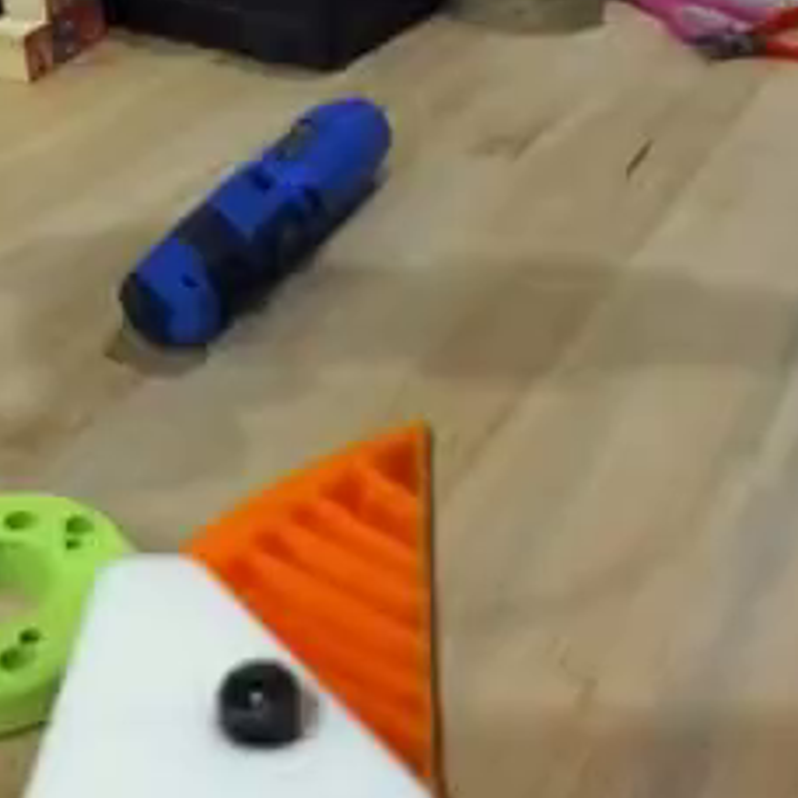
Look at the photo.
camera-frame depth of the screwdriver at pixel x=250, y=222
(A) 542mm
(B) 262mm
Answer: A
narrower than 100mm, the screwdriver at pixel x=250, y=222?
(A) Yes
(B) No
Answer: A
